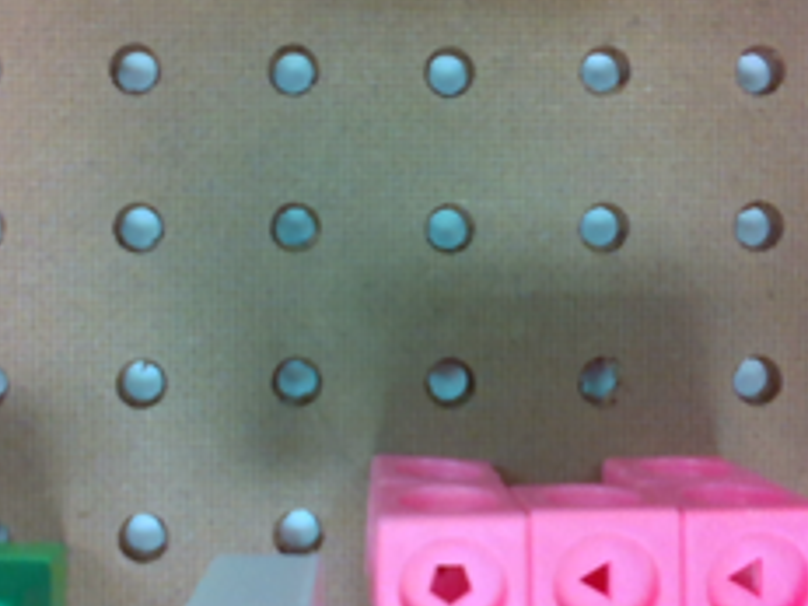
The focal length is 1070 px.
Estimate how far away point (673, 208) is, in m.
0.176
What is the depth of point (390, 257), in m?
0.175
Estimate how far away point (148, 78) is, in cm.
17.5
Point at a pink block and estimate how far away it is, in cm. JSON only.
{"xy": [606, 548], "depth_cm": 13.8}
